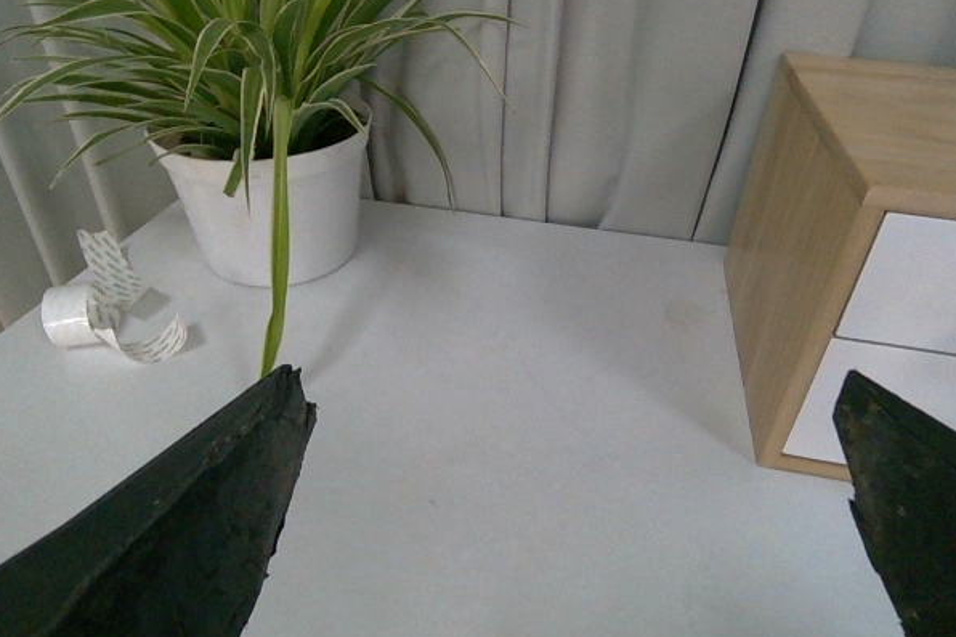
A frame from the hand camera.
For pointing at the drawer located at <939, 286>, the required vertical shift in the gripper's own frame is down.
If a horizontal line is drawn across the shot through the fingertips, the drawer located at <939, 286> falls above it.
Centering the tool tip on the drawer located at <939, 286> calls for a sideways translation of 21.8 cm to the right.
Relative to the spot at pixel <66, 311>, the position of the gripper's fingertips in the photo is lower.
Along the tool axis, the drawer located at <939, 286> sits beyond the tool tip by 20.5 cm.
